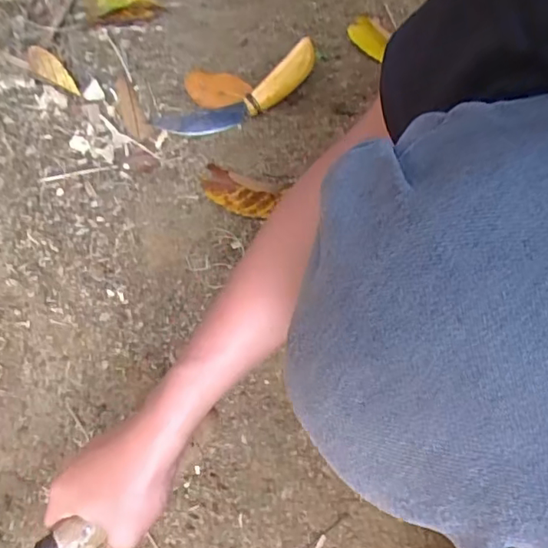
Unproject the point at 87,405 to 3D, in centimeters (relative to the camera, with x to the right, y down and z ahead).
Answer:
(-18.9, 13.4, 56.6)

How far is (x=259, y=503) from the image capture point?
20.98 inches

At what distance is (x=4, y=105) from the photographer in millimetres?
645

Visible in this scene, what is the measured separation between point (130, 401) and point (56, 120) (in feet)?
1.103

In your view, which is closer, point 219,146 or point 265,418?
point 265,418

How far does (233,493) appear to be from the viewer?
21.09 inches

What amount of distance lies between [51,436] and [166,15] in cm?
53.5

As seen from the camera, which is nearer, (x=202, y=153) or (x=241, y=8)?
(x=202, y=153)

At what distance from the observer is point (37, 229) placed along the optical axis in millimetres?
606

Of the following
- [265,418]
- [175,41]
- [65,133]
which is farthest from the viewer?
[175,41]

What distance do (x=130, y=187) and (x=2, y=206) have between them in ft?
0.458

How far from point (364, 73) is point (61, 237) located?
1.398 ft

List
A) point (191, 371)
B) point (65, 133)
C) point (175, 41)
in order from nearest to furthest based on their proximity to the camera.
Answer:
point (191, 371)
point (65, 133)
point (175, 41)

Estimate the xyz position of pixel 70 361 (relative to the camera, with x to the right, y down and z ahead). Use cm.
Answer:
(-21.2, 9.1, 58.0)

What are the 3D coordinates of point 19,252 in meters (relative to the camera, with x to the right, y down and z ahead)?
(-0.274, -0.023, 0.598)

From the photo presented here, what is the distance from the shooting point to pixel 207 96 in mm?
683

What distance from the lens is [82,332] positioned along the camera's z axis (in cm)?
58.6

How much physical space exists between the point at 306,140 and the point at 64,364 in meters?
0.376

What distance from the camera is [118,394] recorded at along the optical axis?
22.23 inches

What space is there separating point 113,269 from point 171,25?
0.342 metres

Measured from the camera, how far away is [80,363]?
0.578m

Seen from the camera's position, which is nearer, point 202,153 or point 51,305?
point 51,305

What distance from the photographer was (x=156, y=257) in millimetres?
612
